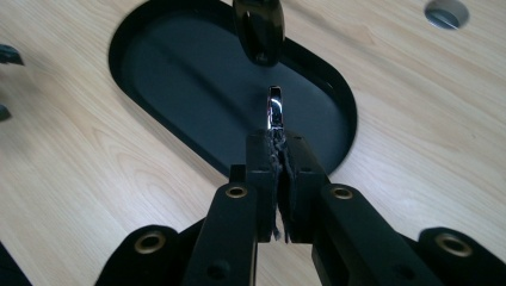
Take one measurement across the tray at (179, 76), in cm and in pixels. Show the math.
Physical span ≈ 29.7 cm
Edge pixels: (122, 22), (343, 160)
Span in the image = sqrt((343 - 122)^2 + (160 - 22)^2) = 261 px
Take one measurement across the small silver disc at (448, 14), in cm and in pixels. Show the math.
Physical span ≈ 5.0 cm
Edge pixels: (425, 14), (469, 14)
Span in the image = 469 - 425 = 44 px
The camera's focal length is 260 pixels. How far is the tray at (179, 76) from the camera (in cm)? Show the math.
Depth = focal length * physical span / span in the image = 260 * 29.7 / 261 = 29.6 cm
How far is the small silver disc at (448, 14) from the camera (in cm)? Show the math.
Depth = focal length * physical span / span in the image = 260 * 5.0 / 44 = 29.5 cm
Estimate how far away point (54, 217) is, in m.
0.265
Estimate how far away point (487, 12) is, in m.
0.306
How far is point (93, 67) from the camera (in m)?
0.323
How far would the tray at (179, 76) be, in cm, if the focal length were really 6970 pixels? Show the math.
Depth = focal length * physical span / span in the image = 6970 * 29.7 / 261 = 793.1 cm
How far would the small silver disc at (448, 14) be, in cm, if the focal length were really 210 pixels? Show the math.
Depth = focal length * physical span / span in the image = 210 * 5.0 / 44 = 23.9 cm
